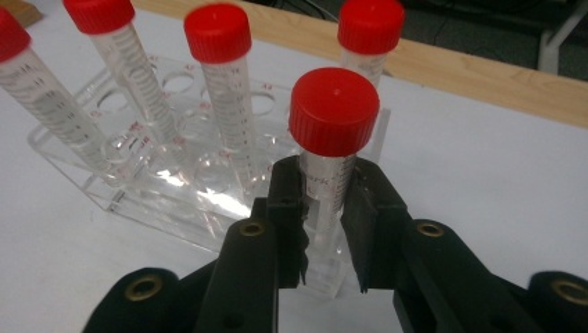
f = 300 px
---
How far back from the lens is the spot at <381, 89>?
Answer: 0.265 m
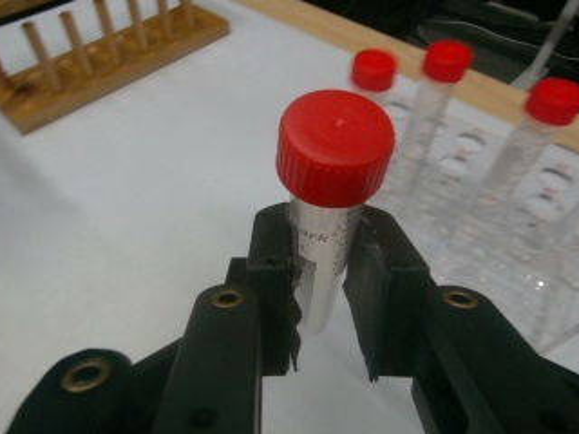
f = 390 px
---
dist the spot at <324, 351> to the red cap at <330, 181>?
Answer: 0.183 m
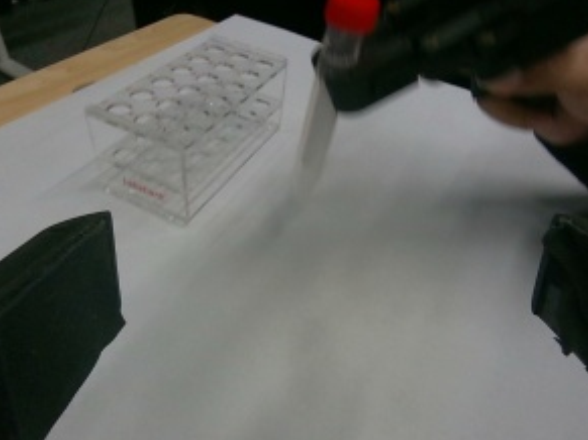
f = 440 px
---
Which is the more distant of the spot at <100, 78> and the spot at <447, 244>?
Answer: The spot at <100, 78>
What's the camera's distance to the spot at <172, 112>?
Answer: 0.305 m
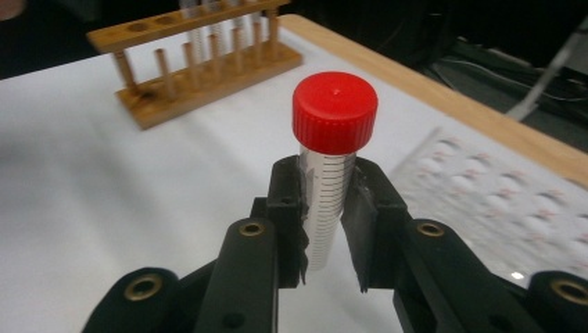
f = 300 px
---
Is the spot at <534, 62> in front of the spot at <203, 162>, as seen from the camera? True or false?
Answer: False
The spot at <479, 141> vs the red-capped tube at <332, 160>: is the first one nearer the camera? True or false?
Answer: False
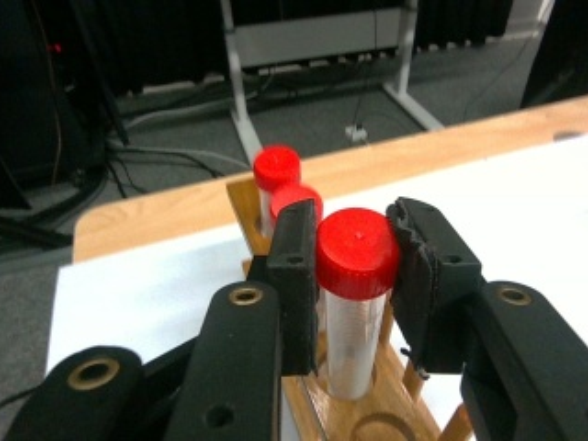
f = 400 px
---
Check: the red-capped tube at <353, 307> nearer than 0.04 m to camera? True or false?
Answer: False
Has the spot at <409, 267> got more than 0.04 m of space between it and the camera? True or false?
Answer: True
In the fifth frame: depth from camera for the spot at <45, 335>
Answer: 1.004 m
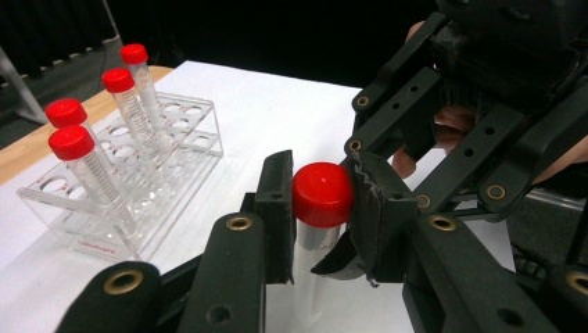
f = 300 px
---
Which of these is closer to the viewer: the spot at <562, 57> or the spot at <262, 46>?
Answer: The spot at <562, 57>
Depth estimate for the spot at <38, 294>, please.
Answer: 0.234 m
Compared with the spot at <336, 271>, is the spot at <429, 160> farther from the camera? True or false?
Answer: True
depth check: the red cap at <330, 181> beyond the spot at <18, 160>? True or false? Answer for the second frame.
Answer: False
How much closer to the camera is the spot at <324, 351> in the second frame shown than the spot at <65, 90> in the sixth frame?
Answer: 1.483 m
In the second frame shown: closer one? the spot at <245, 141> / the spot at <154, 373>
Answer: The spot at <154, 373>
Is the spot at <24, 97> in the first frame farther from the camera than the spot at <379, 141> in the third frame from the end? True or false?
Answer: False
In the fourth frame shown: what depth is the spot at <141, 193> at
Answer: 0.272 m
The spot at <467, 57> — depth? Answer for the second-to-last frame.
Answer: 2.211 m
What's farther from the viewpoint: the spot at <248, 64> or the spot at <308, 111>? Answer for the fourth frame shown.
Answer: The spot at <248, 64>
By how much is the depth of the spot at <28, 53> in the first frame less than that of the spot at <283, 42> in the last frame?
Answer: 0.911 m
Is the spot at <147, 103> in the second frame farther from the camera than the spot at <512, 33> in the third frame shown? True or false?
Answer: True
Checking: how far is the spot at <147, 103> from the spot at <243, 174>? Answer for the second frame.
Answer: 0.127 m
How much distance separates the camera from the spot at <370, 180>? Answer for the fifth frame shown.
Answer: 0.415 m
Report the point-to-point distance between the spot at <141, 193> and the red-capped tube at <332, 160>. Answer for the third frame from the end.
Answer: 0.253 m
